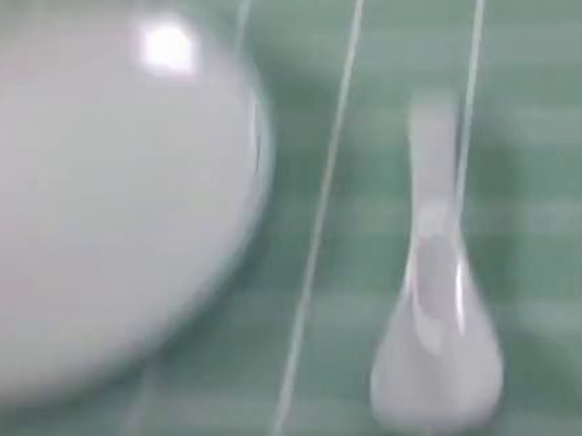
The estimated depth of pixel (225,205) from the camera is 41.1 centimetres.
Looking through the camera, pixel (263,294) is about 40.2 centimetres away.
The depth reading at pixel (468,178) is 40.8 centimetres.
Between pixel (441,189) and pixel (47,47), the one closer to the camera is pixel (441,189).
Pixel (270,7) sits 48.2 centimetres from the camera.
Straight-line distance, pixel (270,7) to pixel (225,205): 10.6 centimetres.
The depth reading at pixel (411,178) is 40.0 centimetres.
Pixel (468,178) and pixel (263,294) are 7.9 centimetres apart.
